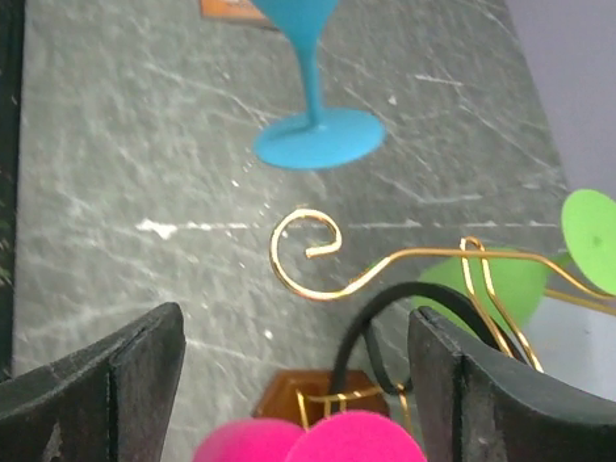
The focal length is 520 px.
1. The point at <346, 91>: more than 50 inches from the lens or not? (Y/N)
N
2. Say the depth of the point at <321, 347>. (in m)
0.522 metres
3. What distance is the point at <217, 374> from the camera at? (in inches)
18.8 inches
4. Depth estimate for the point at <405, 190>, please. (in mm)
638 millimetres
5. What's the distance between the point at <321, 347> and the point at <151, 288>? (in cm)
17.7 centimetres
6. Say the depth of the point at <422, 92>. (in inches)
28.2 inches
